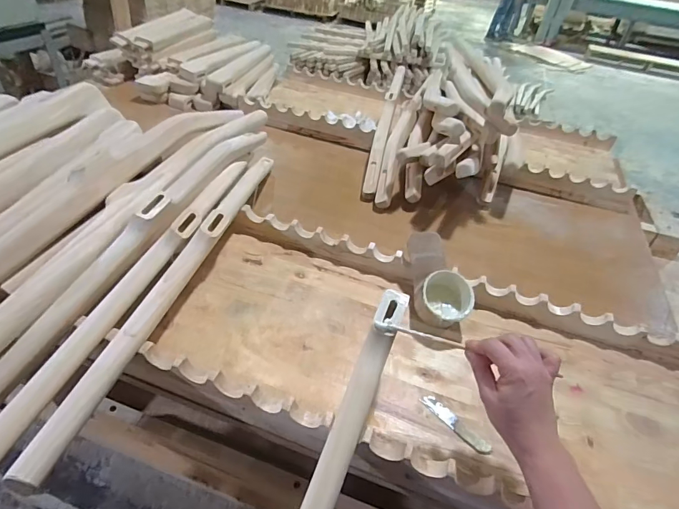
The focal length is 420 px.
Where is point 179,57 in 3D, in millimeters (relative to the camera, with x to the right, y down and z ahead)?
(-492, -607, 1302)

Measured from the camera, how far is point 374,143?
1021mm

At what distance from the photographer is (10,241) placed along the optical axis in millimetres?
580

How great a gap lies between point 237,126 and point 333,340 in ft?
1.704

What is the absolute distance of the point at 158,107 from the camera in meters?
1.236

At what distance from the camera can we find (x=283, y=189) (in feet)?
3.214

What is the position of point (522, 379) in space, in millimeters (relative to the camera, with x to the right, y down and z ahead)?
(177, 121, 401)

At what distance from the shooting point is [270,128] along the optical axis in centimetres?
115.9

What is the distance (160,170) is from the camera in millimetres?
750

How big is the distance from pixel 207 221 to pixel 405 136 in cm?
59.0

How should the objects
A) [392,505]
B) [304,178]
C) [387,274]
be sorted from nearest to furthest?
[392,505], [387,274], [304,178]

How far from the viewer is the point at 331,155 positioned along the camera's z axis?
1.137 m

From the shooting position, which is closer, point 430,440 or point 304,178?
point 430,440

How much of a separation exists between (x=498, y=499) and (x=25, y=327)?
0.584m

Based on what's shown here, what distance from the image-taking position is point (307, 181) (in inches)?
40.34

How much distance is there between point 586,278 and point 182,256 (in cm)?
72.2

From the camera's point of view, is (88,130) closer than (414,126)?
Yes

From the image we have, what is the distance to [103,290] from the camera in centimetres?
58.9

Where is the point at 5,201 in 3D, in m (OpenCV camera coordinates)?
(-0.554, -0.088, 0.709)

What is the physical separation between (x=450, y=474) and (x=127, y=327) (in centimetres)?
42.3

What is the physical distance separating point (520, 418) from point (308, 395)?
0.271 metres

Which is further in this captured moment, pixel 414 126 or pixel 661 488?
pixel 414 126

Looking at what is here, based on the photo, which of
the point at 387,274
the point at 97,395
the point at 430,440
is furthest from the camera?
the point at 387,274
